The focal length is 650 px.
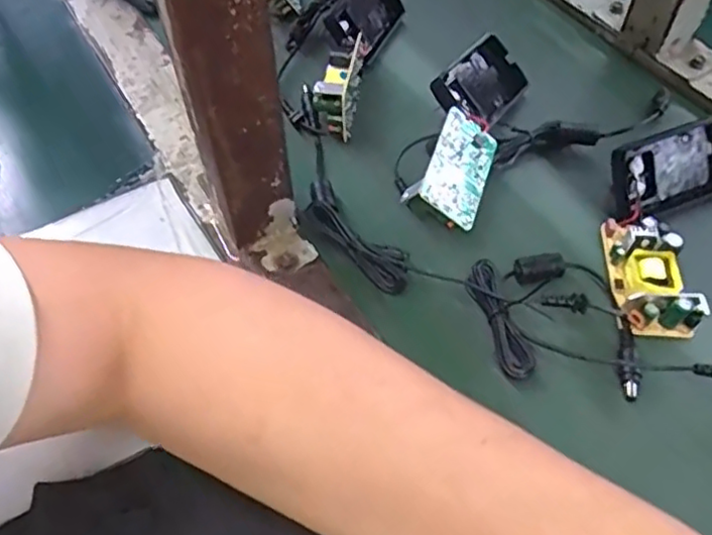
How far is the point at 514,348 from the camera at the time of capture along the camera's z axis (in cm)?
33.9

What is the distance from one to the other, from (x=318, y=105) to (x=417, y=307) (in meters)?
0.156

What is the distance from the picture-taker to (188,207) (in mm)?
412

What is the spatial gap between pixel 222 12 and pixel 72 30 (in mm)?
318

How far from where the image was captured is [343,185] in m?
0.424

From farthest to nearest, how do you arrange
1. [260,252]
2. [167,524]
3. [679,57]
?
[679,57]
[260,252]
[167,524]

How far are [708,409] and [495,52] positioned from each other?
0.895ft

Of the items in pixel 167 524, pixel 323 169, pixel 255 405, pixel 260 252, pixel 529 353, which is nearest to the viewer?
pixel 255 405

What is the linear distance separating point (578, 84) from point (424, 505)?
1.274 ft

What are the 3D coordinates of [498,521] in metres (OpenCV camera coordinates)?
(0.045, 0.081, 0.208)

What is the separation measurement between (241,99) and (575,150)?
0.247 metres

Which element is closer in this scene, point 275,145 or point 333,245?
point 275,145

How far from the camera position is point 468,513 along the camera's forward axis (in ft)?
0.693

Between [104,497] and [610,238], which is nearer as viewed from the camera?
[104,497]

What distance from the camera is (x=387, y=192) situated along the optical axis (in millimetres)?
416

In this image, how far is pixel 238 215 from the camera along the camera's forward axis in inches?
14.43

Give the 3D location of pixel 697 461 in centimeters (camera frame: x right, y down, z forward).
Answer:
(18.1, 10.3, 34.7)

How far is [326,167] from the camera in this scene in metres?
0.434

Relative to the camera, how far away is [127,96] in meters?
0.477

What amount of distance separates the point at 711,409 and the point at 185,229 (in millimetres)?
313

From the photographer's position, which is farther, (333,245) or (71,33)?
(71,33)

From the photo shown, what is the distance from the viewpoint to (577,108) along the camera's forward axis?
0.492 metres

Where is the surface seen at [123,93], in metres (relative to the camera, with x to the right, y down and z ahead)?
(-0.170, -0.127, 0.479)
